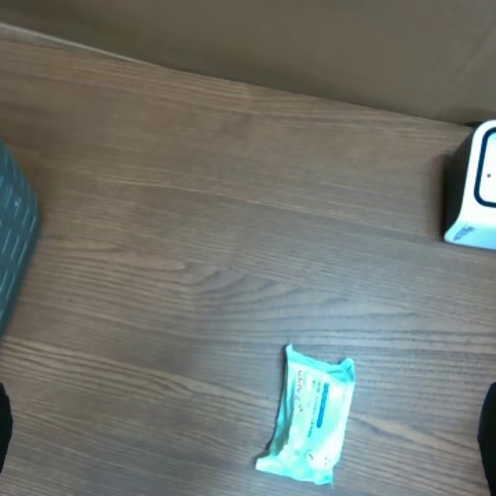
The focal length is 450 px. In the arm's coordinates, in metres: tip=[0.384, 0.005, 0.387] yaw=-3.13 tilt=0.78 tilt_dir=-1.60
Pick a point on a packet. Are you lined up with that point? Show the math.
Packet: pixel (301, 459)
Going straight down, the gripper lands at: (220, 401)
Offset right in the picture: about 0.078 m
Offset up in the picture: about -0.053 m
Picture right, in the arm's axes = (cos(yaw), sin(yaw)) = (cos(-3.13), sin(-3.13)) = (-1.000, -0.012)
Picture up, in the arm's axes = (-sin(yaw), cos(yaw)) = (0.012, -1.000)
Move = offset right * picture right + offset up * picture up = 0.078 * (-1.000, -0.012) + (-0.053) * (0.012, -1.000) = (-0.079, 0.052) m
New position = tip + move = (0.384, 0.005) + (-0.079, 0.052) = (0.305, 0.057) m
Length of the move = sqrt((-0.079)^2 + 0.052^2) = 0.095 m
Lined up (within 0.02 m)? 0.095 >= 0.02, so no
